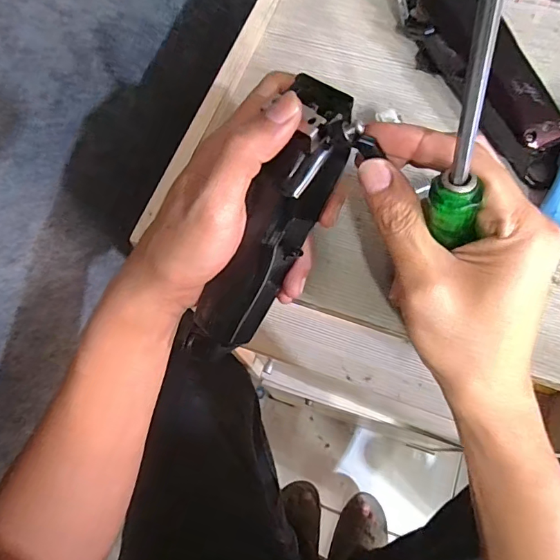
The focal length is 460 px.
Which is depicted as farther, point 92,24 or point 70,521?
point 92,24

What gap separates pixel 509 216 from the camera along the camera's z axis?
0.19 metres

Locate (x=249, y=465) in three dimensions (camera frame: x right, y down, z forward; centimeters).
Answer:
(-4.0, 24.6, 61.1)

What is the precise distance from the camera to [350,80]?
346 millimetres

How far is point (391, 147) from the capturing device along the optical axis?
215 mm

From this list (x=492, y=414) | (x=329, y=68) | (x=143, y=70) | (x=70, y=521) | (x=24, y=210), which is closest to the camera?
(x=492, y=414)

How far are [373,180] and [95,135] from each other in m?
0.33

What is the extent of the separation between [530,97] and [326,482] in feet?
3.28

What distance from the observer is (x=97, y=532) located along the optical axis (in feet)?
1.09

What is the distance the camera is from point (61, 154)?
412 millimetres

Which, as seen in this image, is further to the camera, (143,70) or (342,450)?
(342,450)

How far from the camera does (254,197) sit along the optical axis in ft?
0.80

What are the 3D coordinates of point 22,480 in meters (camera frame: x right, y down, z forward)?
(-0.168, 0.131, 0.308)

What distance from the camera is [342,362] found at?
1.778 feet

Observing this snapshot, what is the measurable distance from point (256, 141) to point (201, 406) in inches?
19.79

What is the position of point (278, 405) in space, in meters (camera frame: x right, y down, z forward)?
(-0.001, 0.313, 1.145)

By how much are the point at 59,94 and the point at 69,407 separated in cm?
26.2

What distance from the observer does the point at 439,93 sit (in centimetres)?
33.7

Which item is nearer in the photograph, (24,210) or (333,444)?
(24,210)

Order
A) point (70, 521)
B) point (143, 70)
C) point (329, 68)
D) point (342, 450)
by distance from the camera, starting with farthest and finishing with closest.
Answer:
point (342, 450)
point (143, 70)
point (329, 68)
point (70, 521)

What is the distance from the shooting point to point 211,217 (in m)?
0.22

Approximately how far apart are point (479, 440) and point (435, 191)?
128 millimetres
